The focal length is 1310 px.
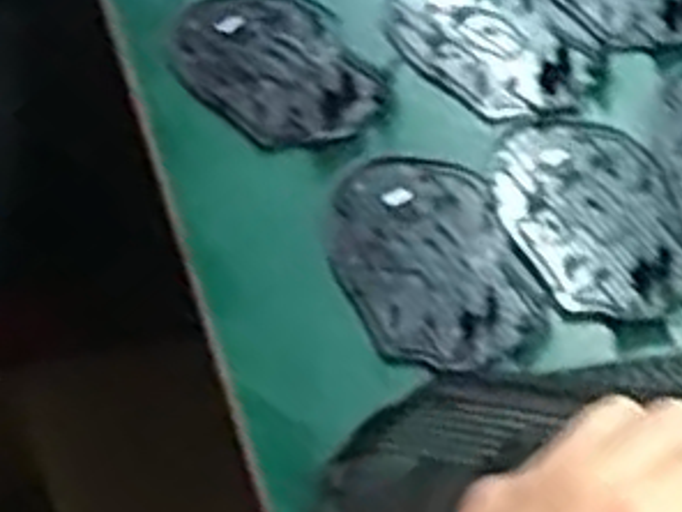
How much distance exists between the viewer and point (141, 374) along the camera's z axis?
0.936 meters

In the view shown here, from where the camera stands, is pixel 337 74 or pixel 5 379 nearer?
pixel 337 74

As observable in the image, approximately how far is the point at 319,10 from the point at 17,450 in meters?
0.457

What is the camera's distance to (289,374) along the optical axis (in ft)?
1.754

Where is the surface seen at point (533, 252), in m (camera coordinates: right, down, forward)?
(0.080, -0.001, 0.546)

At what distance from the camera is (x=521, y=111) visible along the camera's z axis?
592 mm

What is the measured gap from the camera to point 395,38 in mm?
629

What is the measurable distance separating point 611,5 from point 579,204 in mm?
122

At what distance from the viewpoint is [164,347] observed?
930 mm

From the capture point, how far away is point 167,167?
0.609m

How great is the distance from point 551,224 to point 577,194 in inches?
0.80

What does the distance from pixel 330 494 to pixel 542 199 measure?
0.162 m

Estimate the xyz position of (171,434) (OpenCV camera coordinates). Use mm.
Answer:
(-112, 122, 946)

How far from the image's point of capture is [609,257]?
540 millimetres

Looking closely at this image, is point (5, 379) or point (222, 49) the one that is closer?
point (222, 49)

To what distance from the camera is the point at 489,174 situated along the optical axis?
571 millimetres

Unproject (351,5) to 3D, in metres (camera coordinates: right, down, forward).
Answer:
(0.006, -0.121, 0.644)

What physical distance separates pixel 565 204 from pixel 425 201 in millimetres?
60

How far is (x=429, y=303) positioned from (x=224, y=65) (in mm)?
167

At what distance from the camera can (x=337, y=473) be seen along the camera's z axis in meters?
0.482
